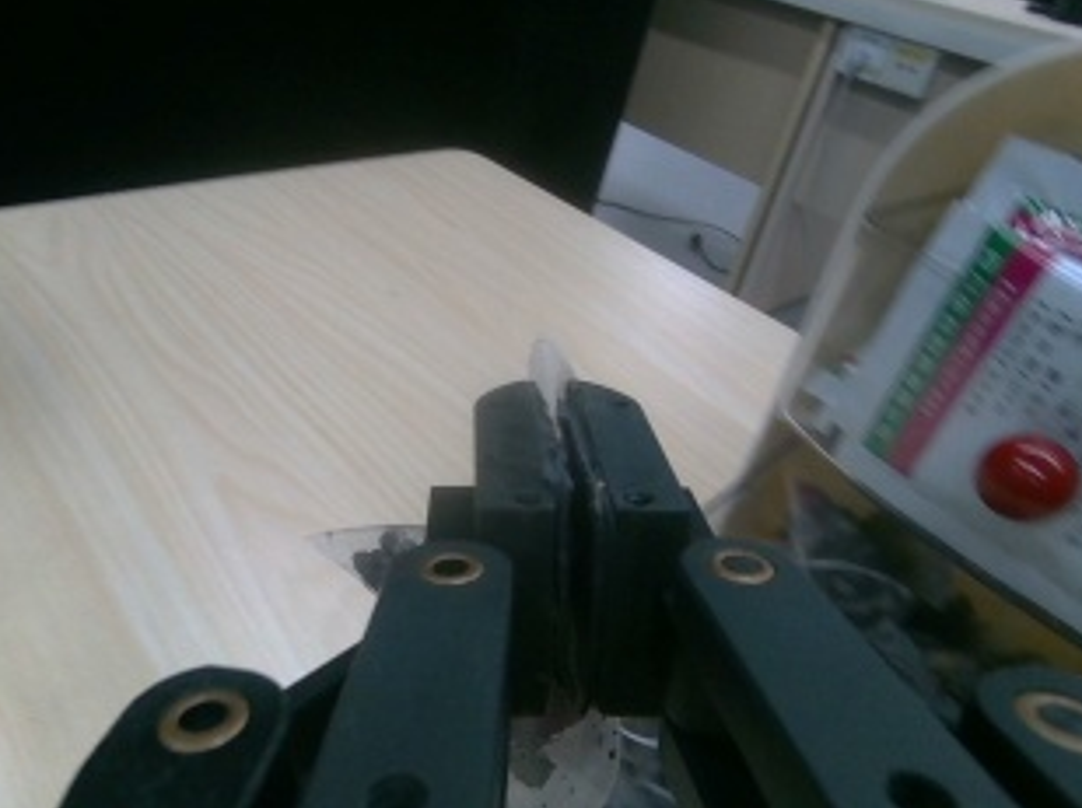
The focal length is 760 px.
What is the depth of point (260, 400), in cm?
34.7
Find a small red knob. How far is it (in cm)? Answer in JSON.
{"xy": [1027, 480], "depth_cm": 14.5}
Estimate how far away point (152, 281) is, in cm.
41.2
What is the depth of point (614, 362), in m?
0.414
